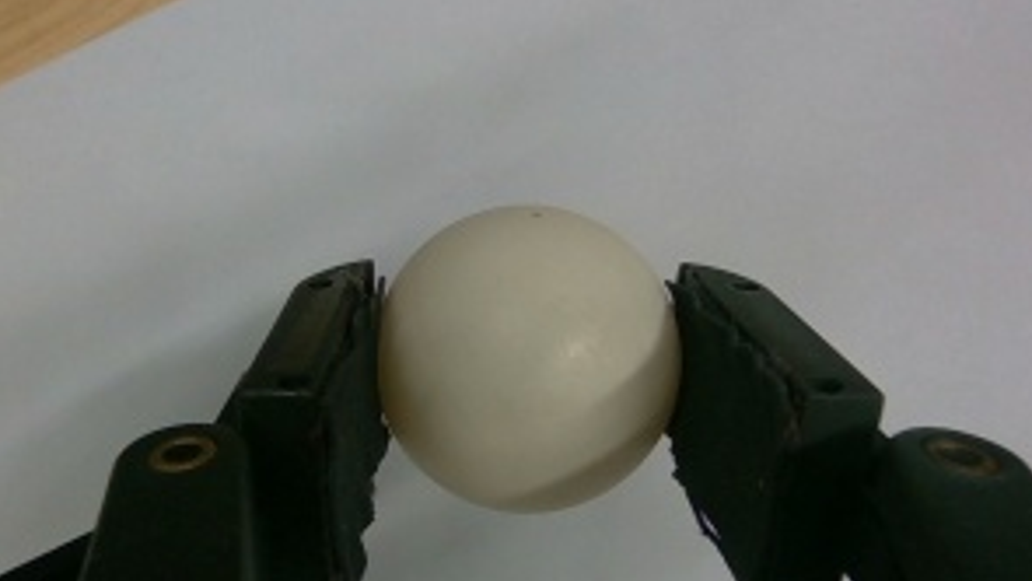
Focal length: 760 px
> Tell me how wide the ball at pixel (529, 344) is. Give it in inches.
1.4 inches.
